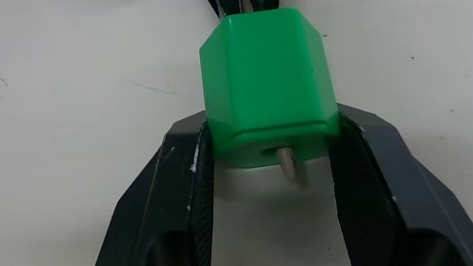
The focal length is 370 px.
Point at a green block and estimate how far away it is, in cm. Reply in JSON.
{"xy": [270, 101], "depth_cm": 7.7}
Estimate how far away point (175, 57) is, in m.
0.11
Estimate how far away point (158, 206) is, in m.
0.06
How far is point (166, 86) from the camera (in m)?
0.11
